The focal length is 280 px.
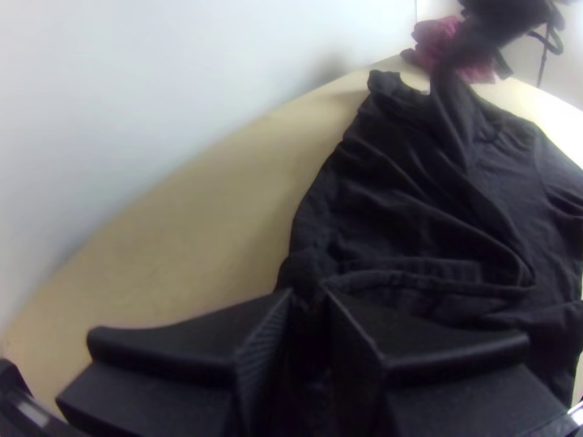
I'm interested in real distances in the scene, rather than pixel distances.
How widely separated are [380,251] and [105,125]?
0.445m

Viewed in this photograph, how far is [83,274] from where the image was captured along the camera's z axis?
28.5 cm

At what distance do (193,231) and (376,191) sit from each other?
0.664ft

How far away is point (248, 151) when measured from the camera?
391 millimetres

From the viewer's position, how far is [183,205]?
0.334 meters

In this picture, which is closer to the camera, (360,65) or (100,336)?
(100,336)

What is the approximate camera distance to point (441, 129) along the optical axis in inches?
12.09

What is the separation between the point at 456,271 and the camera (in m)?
0.195

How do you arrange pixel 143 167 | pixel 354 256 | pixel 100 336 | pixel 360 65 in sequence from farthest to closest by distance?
1. pixel 360 65
2. pixel 143 167
3. pixel 354 256
4. pixel 100 336

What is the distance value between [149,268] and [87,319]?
104mm

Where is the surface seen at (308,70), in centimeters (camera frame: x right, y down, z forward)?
(3.9, -37.0, 63.0)

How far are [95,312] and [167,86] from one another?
37.6 centimetres

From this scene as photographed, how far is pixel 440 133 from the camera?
1.006 ft

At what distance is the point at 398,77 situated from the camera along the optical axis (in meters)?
0.455

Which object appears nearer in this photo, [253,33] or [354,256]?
[354,256]

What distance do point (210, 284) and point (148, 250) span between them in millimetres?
102

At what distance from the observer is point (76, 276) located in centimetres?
28.5

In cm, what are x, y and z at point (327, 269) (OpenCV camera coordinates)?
(2.9, 4.2, 22.4)

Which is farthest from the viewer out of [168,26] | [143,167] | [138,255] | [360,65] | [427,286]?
[360,65]

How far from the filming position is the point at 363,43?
0.712 meters

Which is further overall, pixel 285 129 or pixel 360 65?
pixel 360 65

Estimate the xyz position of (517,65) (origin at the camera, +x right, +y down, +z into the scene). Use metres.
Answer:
(1.090, -0.767, 0.868)

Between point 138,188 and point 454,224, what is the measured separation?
50.3 centimetres
